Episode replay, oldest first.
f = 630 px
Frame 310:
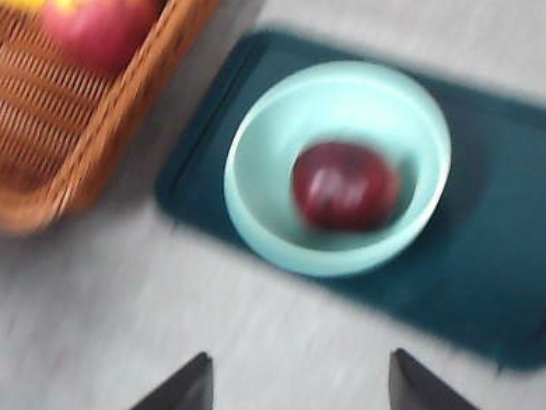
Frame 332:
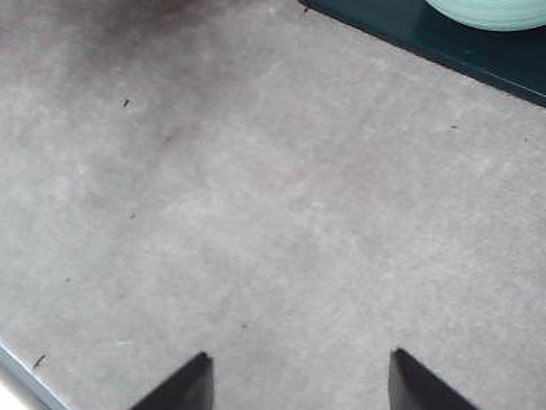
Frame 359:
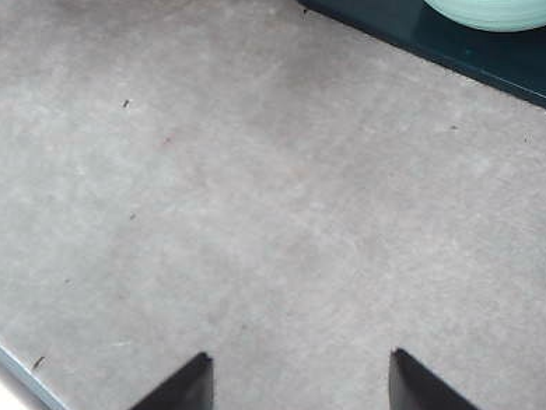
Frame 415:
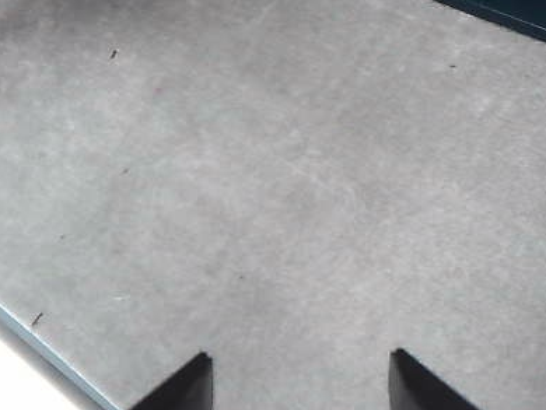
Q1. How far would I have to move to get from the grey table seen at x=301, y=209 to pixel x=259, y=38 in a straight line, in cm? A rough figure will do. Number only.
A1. 10

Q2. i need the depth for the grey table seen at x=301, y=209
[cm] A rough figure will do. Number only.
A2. 30

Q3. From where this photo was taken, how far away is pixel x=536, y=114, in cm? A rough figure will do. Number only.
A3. 28

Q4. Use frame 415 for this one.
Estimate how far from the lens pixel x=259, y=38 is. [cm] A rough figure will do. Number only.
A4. 35

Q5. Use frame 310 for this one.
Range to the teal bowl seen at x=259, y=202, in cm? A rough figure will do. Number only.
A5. 36

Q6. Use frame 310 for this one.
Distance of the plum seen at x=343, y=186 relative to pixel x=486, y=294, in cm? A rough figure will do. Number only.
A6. 10

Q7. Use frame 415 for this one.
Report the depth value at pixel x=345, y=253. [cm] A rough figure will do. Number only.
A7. 29

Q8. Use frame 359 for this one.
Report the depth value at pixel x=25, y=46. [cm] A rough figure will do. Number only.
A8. 44

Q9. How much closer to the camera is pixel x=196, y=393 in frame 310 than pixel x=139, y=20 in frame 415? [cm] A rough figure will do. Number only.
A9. 28

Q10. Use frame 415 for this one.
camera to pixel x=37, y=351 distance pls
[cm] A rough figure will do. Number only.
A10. 34

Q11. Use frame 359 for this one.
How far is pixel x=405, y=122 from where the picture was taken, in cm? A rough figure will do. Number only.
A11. 32

